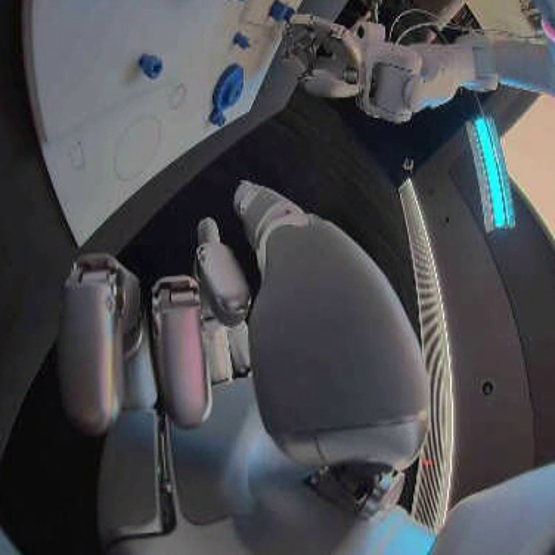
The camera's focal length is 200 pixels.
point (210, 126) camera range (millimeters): 271
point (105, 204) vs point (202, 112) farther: point (202, 112)
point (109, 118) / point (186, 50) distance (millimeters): 85
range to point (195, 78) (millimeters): 162
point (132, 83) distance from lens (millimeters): 90
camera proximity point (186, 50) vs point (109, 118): point (109, 118)
